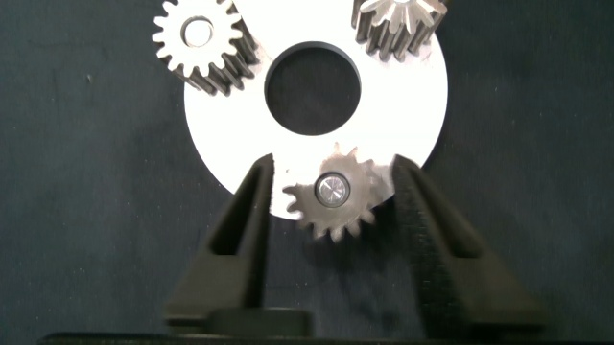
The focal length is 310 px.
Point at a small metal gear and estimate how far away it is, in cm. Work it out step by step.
Location: (336, 201)
Edge pixels: (303, 227), (372, 167)
Apparent size = sqrt((372 - 303)^2 + (227 - 167)^2) = 91 px
Actual size ≈ 4.0 cm
Depth = focal length * actual size / apparent size = 310 * 4.0 / 91 = 13.6 cm
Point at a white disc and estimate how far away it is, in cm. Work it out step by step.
Location: (393, 126)
Edge pixels: (185, 109), (445, 109)
Apparent size = 445 - 185 = 260 px
Actual size ≈ 14.1 cm
Depth = focal length * actual size / apparent size = 310 * 14.1 / 260 = 16.8 cm
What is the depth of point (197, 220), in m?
0.173
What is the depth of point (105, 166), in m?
0.177
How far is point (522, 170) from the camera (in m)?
0.167
